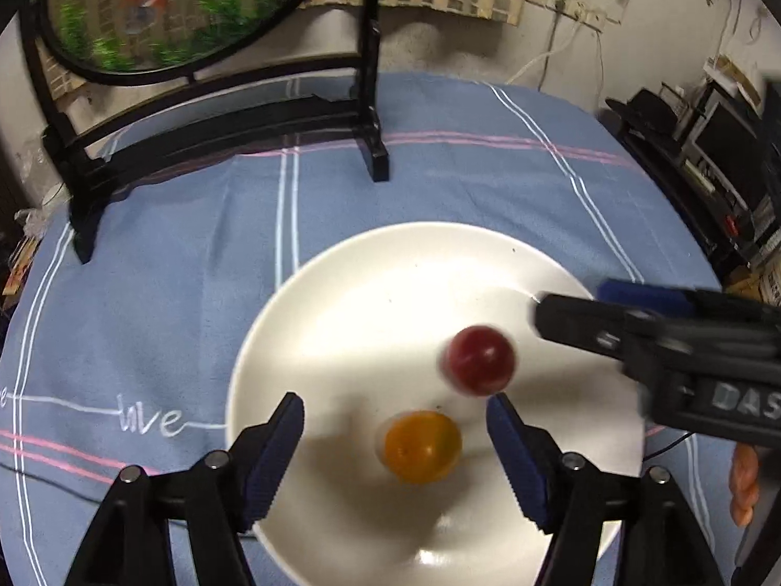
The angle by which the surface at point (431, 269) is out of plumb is 62°.
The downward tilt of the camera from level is 57°.
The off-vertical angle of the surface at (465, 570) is 77°.
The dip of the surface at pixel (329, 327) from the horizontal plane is 24°.
